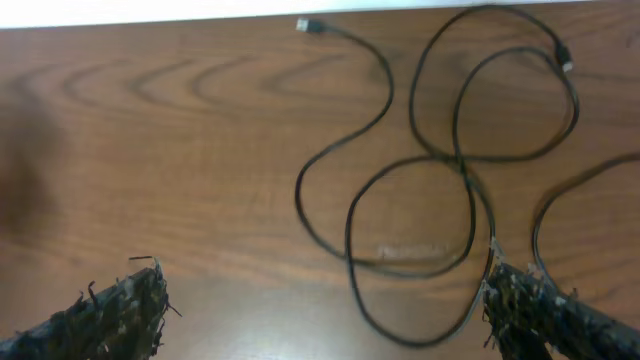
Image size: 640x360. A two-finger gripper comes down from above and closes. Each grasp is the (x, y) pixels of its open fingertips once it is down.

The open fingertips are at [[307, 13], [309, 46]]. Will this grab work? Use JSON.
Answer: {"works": true}

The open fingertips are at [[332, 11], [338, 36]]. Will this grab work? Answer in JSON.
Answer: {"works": false, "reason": "misses"}

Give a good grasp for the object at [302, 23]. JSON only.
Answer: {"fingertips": [[309, 17], [312, 40]]}

